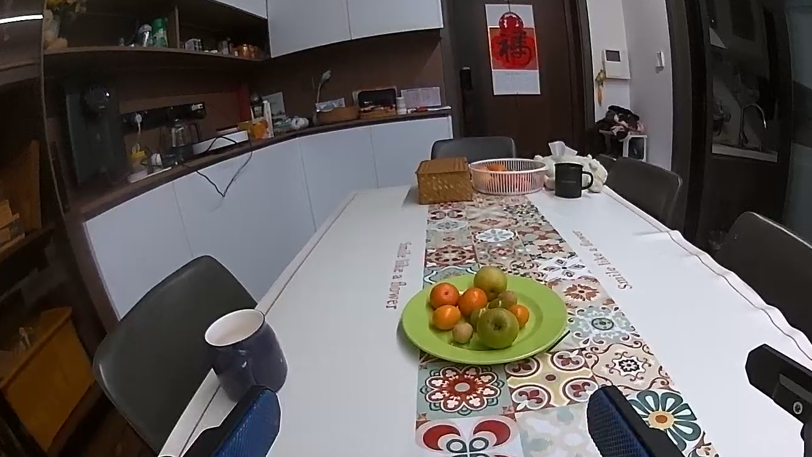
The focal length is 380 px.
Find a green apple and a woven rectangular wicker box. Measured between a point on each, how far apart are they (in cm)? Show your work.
Green apple: pixel (497, 328), depth ~ 42.5 cm
Woven rectangular wicker box: pixel (442, 180), depth ~ 105.2 cm
Difference in the image plane ~ 35.0 cm
Depth difference = 105.2 - 42.5 = 62.7 cm
Distance = sqrt(difference in the image plane**2 + depth difference**2) = sqrt(35.0**2 + 62.7**2) = 71.8 cm
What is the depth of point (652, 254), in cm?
65.4
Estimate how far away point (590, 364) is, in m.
0.405
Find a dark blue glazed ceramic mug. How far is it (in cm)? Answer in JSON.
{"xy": [249, 356], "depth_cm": 36.9}
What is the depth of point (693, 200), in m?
1.760
